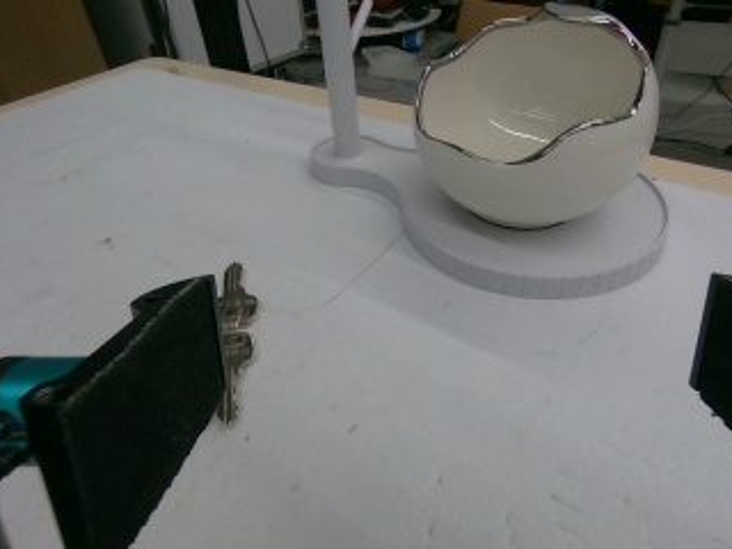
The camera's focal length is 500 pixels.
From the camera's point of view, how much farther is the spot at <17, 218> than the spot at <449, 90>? about 6 cm
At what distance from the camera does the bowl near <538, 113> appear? about 32 cm
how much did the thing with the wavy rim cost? can't tell from the photo
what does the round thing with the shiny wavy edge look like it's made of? it looks like glazed ceramic.
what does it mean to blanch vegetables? boil them briefly, then cool them in ice water
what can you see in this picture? there's a cream bowl with a silver rim on a white stand with a post, some metal keys, black gripper fingers and a white-topped table.
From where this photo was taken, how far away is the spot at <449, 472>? about 19 cm
